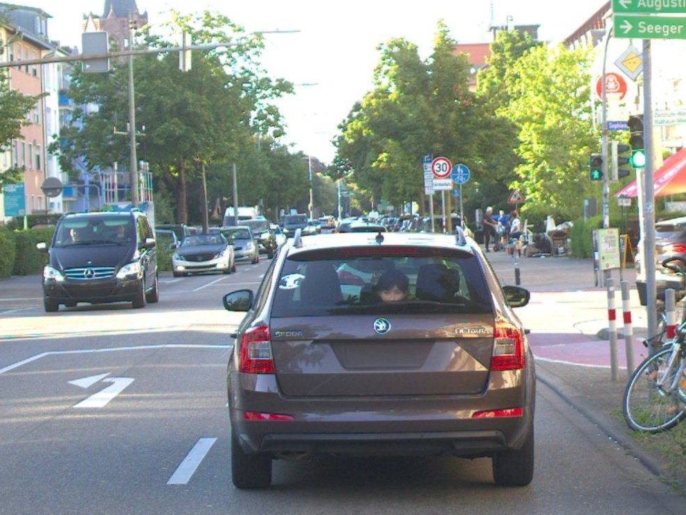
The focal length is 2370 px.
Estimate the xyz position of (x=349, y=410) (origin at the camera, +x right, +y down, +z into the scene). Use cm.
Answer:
(4, 79, 1230)

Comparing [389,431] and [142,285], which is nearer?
[389,431]

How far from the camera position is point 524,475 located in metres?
13.0

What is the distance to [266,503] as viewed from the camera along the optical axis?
13070 mm

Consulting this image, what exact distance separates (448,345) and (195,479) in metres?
2.49

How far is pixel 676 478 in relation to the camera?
14.1 metres

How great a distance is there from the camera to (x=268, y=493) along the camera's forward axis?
1287cm

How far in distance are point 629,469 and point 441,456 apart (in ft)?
8.71

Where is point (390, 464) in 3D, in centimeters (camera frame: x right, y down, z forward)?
(25, 108, 1250)

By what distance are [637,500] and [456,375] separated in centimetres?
142

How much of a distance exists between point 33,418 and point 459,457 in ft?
24.1

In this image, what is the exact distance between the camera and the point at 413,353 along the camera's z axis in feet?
40.4

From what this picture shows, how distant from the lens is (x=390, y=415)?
1224 centimetres

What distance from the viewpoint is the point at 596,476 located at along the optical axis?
1429 centimetres

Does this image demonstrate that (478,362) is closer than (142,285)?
Yes

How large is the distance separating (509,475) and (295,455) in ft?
4.90

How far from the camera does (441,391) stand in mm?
12327

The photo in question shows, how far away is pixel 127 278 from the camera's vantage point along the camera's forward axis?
1743 inches

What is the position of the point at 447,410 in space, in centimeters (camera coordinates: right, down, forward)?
(54, 79, 1228)

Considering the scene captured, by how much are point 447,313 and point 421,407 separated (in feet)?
1.72
